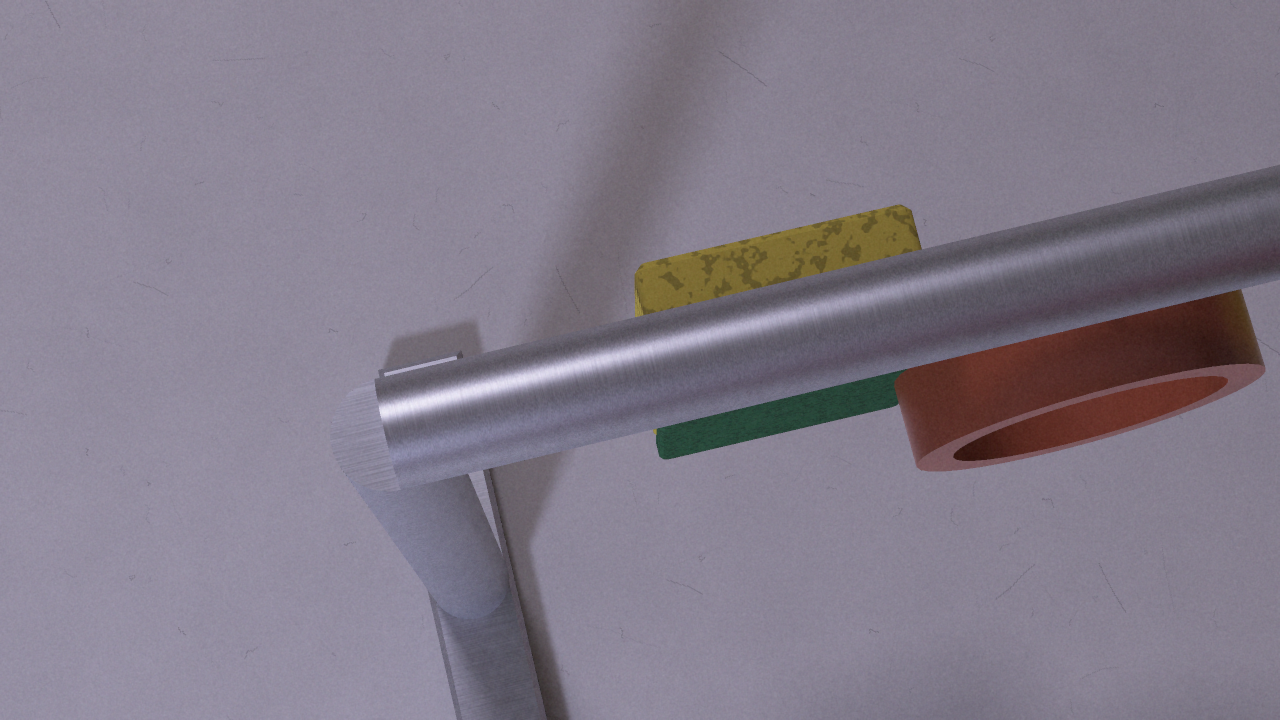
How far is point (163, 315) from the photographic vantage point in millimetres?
912

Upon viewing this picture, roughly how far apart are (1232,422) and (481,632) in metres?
0.275

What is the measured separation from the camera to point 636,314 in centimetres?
66.8

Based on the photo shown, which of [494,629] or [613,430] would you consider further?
[494,629]

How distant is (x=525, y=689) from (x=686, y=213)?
0.593ft

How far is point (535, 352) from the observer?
0.594m

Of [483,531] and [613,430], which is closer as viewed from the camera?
[613,430]

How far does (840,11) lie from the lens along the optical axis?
0.935m

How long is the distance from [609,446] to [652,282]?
27.9cm

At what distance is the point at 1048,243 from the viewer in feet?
1.961

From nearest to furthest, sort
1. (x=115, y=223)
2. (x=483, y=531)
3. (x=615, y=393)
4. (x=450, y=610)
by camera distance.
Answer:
(x=615, y=393), (x=483, y=531), (x=450, y=610), (x=115, y=223)

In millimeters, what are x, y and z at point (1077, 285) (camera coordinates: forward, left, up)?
(596, -102, 17)

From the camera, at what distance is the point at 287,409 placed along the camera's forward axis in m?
0.905

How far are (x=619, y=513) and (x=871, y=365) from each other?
0.310 m

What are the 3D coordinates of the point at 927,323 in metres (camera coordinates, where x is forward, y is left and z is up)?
(0.594, -0.067, 0.009)

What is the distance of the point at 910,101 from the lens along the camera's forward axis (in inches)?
36.53

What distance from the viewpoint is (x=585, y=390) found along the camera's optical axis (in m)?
0.590

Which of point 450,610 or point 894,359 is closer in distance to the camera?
point 894,359

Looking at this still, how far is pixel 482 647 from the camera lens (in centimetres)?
87.6

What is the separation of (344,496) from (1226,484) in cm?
31.1

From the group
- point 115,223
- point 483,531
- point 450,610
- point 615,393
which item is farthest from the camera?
point 115,223

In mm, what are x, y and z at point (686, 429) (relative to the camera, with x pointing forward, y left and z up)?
(687, -13, -19)

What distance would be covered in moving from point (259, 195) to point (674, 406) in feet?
1.195
